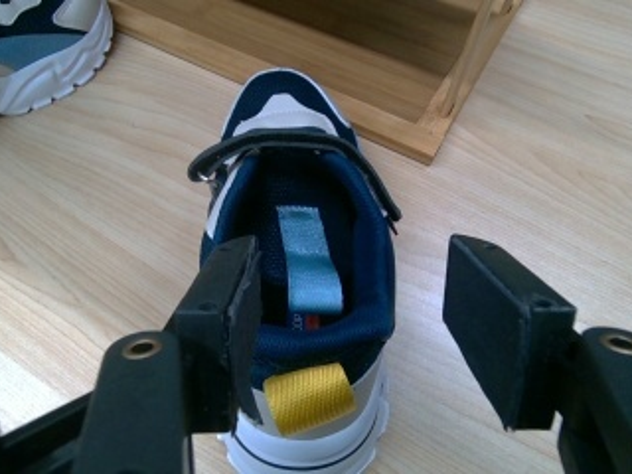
**Question:** What depth does the camera see the spot at pixel <411, 113> at, in metres?
**Answer:** Around 0.297 m.

**Question:** What depth does the camera see the dark strap seen at <293, 137> at, in metres?
**Answer:** Around 0.165 m.

**Question:** What depth does the camera see the spot at pixel <162, 309> at, in metres?
**Answer:** Around 0.230 m.

**Question:** What depth does the camera see the spot at pixel <524, 413> at, in metres?
**Answer:** Around 0.074 m.

**Question:** What depth does the camera see the spot at pixel <273, 277> at, in metres?
**Answer:** Around 0.175 m.

**Question:** What depth does the camera see the spot at pixel <218, 409> at, in metres?
**Answer:** Around 0.073 m.

**Question:** depth of the spot at pixel <384, 427>
(Unit: metres)
**Answer:** About 0.197 m.

